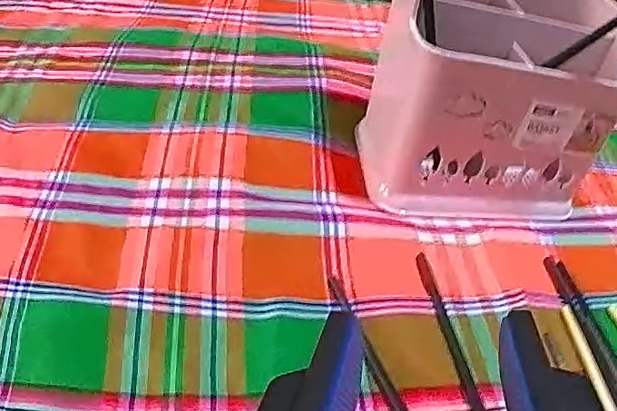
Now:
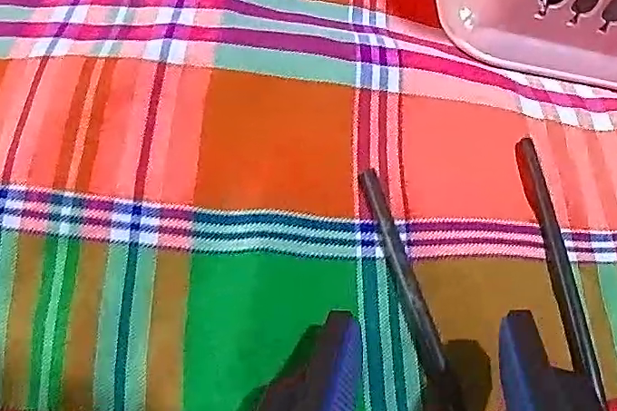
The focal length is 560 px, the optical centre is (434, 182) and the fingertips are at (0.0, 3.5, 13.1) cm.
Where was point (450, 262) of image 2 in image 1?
[383, 318]
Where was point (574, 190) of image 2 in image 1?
[453, 280]
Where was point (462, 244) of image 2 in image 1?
[389, 308]
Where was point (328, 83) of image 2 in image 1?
[306, 234]
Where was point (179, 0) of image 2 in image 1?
[218, 194]
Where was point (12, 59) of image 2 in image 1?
[129, 227]
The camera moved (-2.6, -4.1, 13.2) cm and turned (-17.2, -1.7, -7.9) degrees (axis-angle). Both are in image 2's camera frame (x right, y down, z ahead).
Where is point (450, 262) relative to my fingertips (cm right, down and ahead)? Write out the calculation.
Match in image 1: (383, 318)
Lens distortion: small
Without the rotation = (383, 318) rotated by (17.2, 1.7, 7.9) degrees = (395, 141)
Parallax in y = 141 - 262 = -121 px
Pixels from centre = 141 - 182 = -41 px
Depth = (focal length * move down - pixels from centre * move ahead) / parallax = (560 * (-4.1) - (-41) * 13.2) / (-121) = (-2296 - (-541.2)) / (-121) = -1754.8 / (-121) = 14.5 cm
Right of the camera = (x - centre x) * depth / focal length = (450 - 434) * 14.5 / 560 = 0.4 cm
Down from the camera = (y - centre y) * depth / focal length = (262 - 182) * 14.5 / 560 = 2.1 cm
From the fingertips = (right, down, depth) - fingertips = (0.4, 2.1, 14.5) - (0.0, 3.5, 13.1) = (0.4, -1.4, 1.4) cm
Would the fingertips close on that exact spot? no
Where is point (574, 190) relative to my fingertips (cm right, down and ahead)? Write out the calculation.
Match in image 1: (453, 280)
Lens distortion: small
Without the rotation = (453, 280) rotated by (17.2, 1.7, 7.9) degrees = (468, 114)
Parallax in x = 468 - 574 = -106 px
Pixels from centre = 468 - 434 = 34 px
Depth = (focal length * move right - pixels from centre * move ahead) / parallax = (560 * (-2.6) - 34 * 13.2) / (-106) = (-1456 - 448.8) / (-106) = -1904.8 / (-106) = 18.0 cm
Right of the camera = (x - centre x) * depth / focal length = (574 - 434) * 18.0 / 560 = 4.5 cm
Down from the camera = (y - centre y) * depth / focal length = (190 - 182) * 18.0 / 560 = 0.3 cm
From the fingertips = (right, down, depth) - fingertips = (4.5, 0.3, 18.0) - (0.0, 3.5, 13.1) = (4.5, -3.2, 4.9) cm
Would the fingertips close on that exact spot? no
